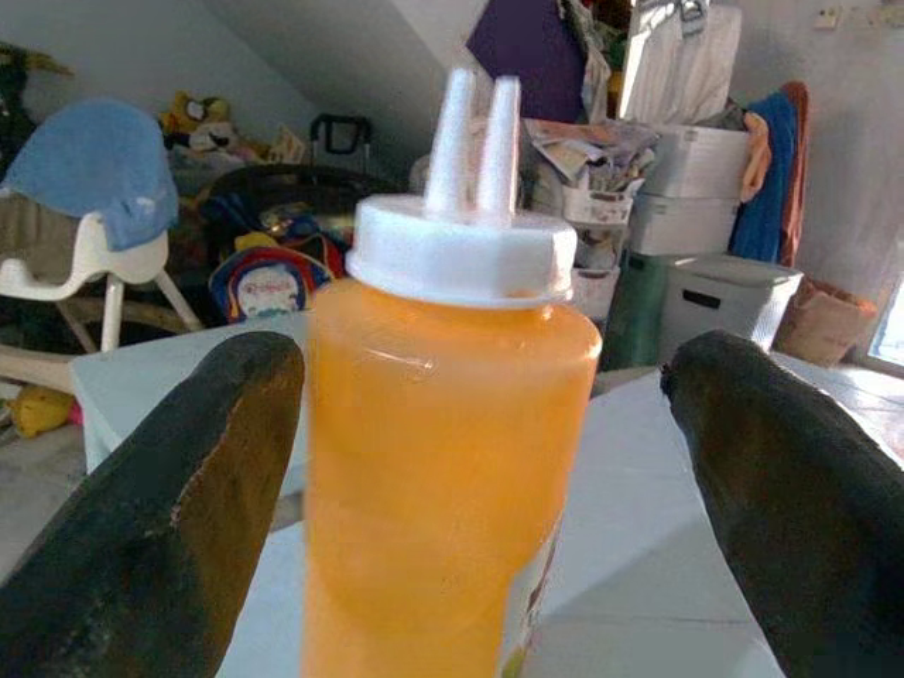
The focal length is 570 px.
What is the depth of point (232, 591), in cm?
7.1
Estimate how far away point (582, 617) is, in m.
0.238
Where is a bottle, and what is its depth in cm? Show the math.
Position in the image: (439, 468)
Edges: (310, 371), (594, 377)
Apparent span = √((594 − 310)² + (377 − 371)²) = 284 px
True span ≈ 4.9 cm
Depth = focal length × true span / apparent span = 570 × 4.9 / 284 = 9.8 cm
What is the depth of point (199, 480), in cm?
6.1
